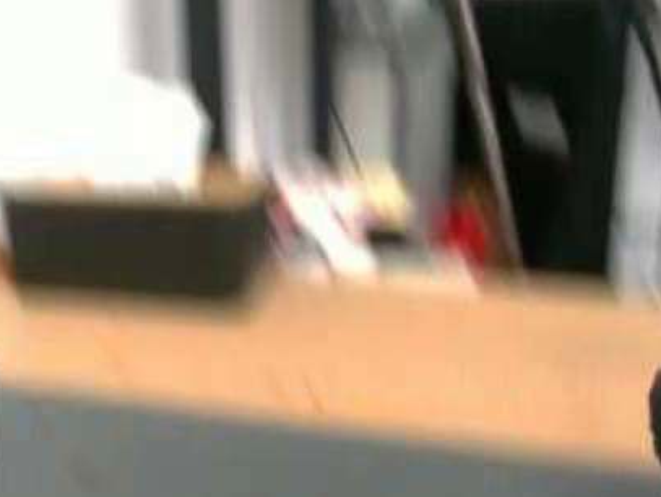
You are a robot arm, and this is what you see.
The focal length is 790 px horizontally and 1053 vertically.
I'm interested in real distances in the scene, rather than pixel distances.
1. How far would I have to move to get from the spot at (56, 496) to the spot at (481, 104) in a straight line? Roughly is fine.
I'd say 2140 millimetres.
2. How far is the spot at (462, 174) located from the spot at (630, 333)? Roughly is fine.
approx 1991 millimetres
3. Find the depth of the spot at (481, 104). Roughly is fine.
About 2442 millimetres from the camera.
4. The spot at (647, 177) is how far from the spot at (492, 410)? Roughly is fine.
Roughly 2069 millimetres.
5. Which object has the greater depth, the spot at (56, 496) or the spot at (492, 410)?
The spot at (492, 410) is the farther one.
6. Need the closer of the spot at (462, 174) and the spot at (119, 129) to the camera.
Going with the spot at (119, 129).
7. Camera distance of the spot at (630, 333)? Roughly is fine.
Around 614 millimetres.
